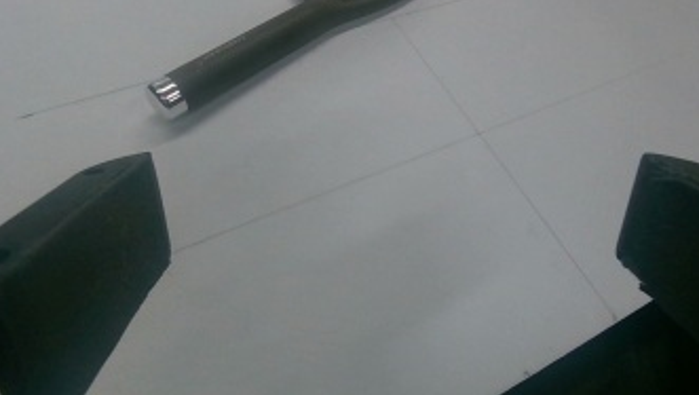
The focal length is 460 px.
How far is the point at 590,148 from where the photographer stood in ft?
0.78

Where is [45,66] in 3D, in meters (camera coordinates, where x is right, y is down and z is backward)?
(-0.150, -0.064, -0.231)

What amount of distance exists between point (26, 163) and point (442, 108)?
0.20 meters

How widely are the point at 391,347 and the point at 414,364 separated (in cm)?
1.1

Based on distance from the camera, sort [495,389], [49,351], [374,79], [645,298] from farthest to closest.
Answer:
[374,79] > [645,298] > [495,389] > [49,351]

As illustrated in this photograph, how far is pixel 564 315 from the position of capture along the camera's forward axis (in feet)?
0.63

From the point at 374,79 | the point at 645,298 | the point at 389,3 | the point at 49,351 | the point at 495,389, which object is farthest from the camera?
the point at 389,3

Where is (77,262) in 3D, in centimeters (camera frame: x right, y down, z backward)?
(-3.8, 0.9, -6.5)

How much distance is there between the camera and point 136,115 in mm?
222

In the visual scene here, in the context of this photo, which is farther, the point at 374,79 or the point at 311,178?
the point at 374,79

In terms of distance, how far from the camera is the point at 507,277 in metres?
0.20

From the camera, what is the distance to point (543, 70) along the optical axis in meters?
0.26

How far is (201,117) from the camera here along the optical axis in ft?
0.74

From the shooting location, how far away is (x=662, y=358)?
0.605 feet

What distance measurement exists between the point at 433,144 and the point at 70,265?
187mm

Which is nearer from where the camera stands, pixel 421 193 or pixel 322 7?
pixel 421 193

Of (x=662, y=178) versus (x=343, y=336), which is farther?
(x=343, y=336)

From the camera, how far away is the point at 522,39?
275mm

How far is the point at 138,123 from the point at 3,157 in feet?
0.19

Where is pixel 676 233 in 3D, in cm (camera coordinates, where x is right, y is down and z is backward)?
(5.5, 0.6, -7.4)

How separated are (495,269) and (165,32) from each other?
0.21m

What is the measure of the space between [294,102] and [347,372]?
0.437ft

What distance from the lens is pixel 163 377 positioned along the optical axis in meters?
0.17
